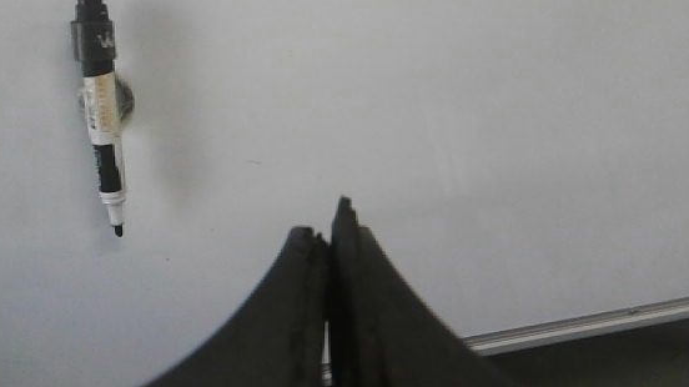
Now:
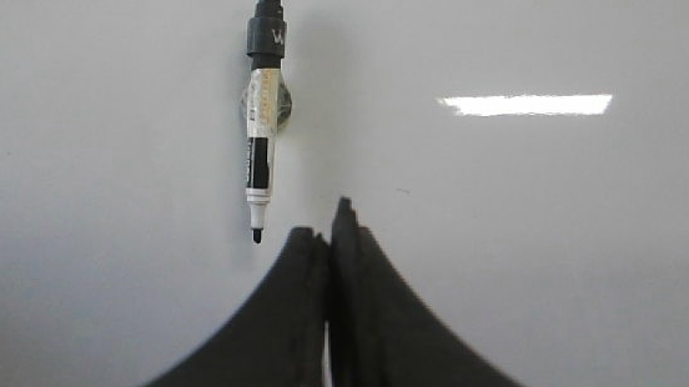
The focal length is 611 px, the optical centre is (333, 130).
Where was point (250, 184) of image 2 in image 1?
[102, 188]
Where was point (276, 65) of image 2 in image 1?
[109, 69]
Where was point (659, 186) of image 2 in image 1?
[473, 136]
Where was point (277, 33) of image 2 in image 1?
[104, 37]
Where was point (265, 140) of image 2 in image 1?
[110, 146]
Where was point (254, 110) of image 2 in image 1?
[93, 118]
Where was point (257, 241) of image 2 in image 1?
[119, 235]
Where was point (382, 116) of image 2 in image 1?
[227, 98]
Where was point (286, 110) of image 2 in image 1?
[128, 106]
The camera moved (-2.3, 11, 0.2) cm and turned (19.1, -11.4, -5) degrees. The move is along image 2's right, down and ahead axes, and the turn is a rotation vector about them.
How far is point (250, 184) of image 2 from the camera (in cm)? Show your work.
In image 1: (102, 188)
Lens distortion: small
Corrected for the turn = (102, 188) rotated by (-19.1, 11.4, 5) degrees = (207, 383)
Shift in y = 383 - 184 = 199 px
Pixels from centre = 383 - 130 = 253 px
Depth = (focal length * move down - pixels from centre * move ahead) / shift = (611 * 11 - 253 * 0.2) / 199 = (6721 - 50.6) / 199 = 6670.4 / 199 = 33.5 cm
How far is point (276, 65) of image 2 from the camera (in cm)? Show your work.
In image 1: (109, 69)
Lens distortion: small
Corrected for the turn = (109, 69) rotated by (-19.1, 11.4, 5) degrees = (234, 260)
Shift in y = 260 - 65 = 195 px
Pixels from centre = 260 - 130 = 130 px
Depth = (focal length * move down - pixels from centre * move ahead) / shift = (611 * 11 - 130 * 0.2) / 195 = (6721 - 26) / 195 = 6695 / 195 = 34.3 cm
